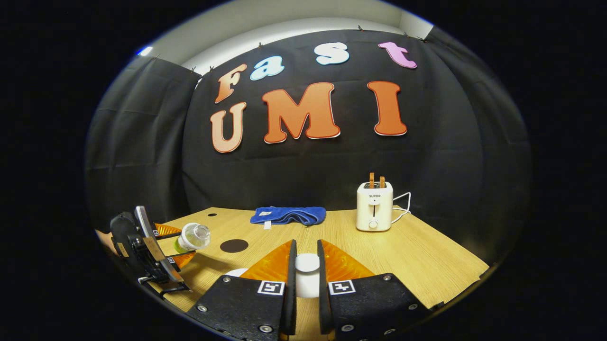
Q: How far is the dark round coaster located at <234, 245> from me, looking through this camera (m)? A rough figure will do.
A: That's 0.43 meters.
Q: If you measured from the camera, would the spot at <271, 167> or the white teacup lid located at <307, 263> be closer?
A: Going with the white teacup lid located at <307, 263>.
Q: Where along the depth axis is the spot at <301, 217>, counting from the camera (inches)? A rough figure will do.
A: The camera is 24 inches from the spot at <301, 217>.
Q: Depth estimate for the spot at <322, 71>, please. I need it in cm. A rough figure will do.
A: Approximately 63 centimeters.
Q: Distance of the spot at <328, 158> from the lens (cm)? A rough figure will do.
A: 68 centimeters.
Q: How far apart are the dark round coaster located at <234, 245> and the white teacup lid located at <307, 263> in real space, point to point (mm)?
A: Around 453 millimeters.
